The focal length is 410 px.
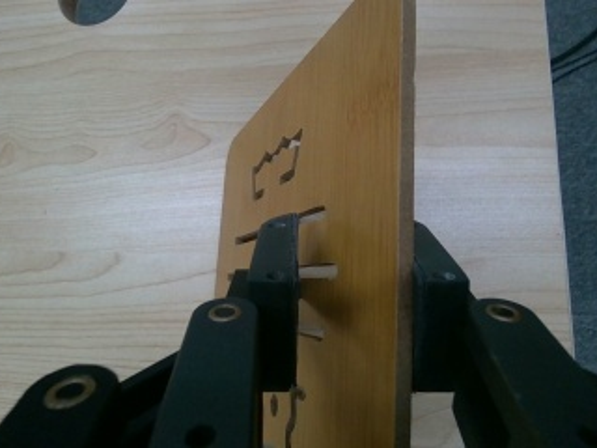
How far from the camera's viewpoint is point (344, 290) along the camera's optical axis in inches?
3.38

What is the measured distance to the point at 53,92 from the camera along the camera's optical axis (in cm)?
23.9

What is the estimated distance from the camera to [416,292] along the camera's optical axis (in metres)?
0.071

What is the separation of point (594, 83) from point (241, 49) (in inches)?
35.33

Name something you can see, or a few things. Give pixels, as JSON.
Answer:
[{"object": "tilted wooden trivet", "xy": [351, 140]}]

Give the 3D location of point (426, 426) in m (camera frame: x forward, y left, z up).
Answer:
(0.173, -0.055, -0.087)

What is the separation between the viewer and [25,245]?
225mm

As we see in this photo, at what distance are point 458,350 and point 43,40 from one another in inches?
11.30

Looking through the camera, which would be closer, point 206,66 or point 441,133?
point 441,133

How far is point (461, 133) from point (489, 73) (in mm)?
33

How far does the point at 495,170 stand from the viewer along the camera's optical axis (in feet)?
0.611

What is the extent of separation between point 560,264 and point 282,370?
152 millimetres

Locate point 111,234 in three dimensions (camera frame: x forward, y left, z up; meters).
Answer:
(0.216, 0.099, -0.005)

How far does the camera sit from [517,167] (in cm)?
18.5

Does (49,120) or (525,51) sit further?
(49,120)

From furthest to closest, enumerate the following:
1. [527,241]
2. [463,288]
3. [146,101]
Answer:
[146,101], [527,241], [463,288]

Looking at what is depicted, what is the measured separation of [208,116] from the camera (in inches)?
8.58

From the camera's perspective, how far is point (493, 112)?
191mm
